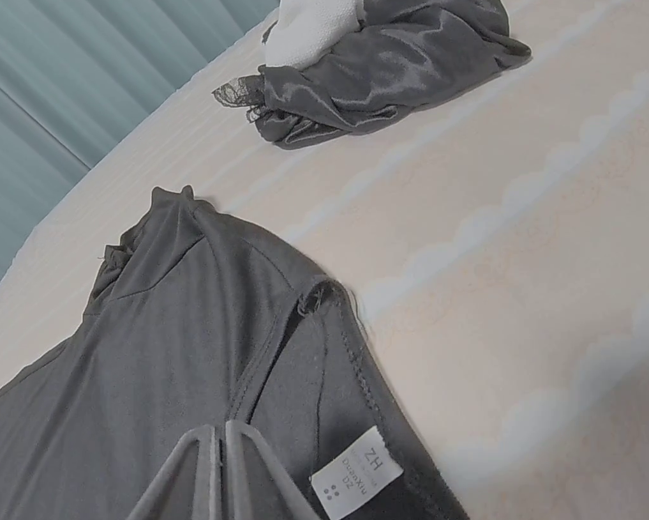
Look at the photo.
### Tell me how far into the scene the spot at pixel x=78, y=287 sits, measured from the camera.
From the look of it, the spot at pixel x=78, y=287 is 348 millimeters from the camera.

### Tell me how far into the scene the spot at pixel x=383, y=179 sits, measured from the camera.
From the look of it, the spot at pixel x=383, y=179 is 206 millimeters from the camera.

### Tell me how far into the scene the spot at pixel x=240, y=222 sits, measured from the camera.
From the look of it, the spot at pixel x=240, y=222 is 236 millimeters from the camera.

